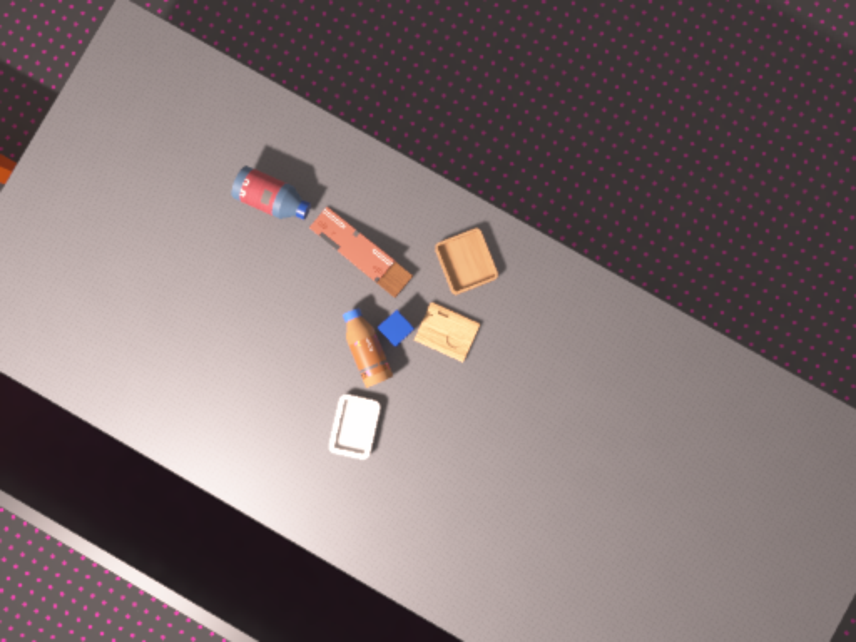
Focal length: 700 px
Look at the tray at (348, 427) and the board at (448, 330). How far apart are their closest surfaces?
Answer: 121 mm
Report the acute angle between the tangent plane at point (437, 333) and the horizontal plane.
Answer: 1 deg
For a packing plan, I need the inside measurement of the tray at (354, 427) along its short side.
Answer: 54 mm
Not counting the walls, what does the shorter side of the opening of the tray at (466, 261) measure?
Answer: 75 mm
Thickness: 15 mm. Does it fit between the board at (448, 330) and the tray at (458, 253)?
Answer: yes
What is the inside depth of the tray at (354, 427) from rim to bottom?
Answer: 12 mm
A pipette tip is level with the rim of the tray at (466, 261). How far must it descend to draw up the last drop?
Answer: 14 mm
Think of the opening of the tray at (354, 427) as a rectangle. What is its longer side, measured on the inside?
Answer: 83 mm
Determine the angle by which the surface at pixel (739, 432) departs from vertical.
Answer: 90 deg
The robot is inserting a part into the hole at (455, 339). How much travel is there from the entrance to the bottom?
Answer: 3 mm
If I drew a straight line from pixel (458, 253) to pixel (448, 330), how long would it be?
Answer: 133 mm
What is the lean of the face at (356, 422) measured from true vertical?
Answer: 90 deg
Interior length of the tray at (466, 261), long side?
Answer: 84 mm
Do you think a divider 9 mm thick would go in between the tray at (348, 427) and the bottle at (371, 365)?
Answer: yes
